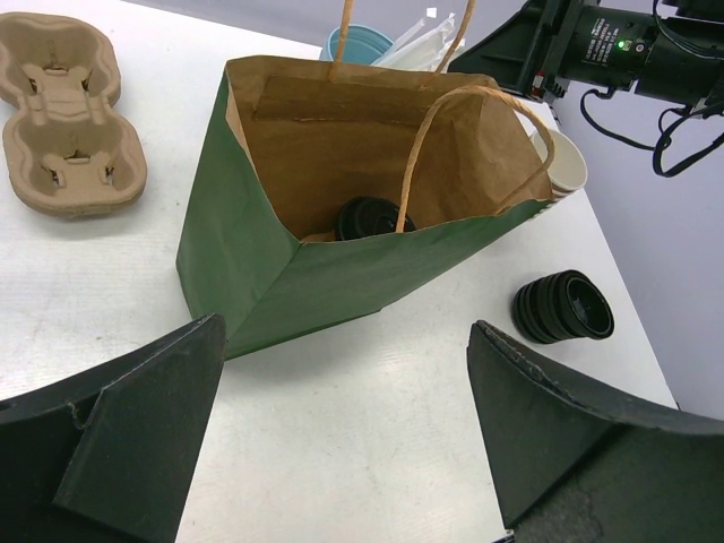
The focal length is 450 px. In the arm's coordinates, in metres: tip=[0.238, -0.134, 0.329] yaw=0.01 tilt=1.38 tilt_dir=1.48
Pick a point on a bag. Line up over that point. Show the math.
Bag: at (308, 136)
Going straight down, the gripper lands at: (203, 434)
Offset right in the picture ~ 0.014 m
Offset up in the picture ~ 0.191 m
Picture right, in the arm's axes = (cos(yaw), sin(yaw)) = (cos(0.01), sin(0.01)) = (1.000, 0.010)
Picture up, in the arm's axes = (-sin(yaw), cos(yaw)) = (-0.010, 1.000)
Move = offset right * picture right + offset up * picture up = 0.014 * (1.000, 0.010) + 0.191 * (-0.010, 1.000) = (0.012, 0.191) m
New position = tip + move = (0.238, -0.134) + (0.012, 0.191) = (0.250, 0.057) m
Length of the move = sqrt(0.012**2 + 0.191**2) = 0.191 m
Lined up already (within 0.02 m)? 0.191 >= 0.02, so no
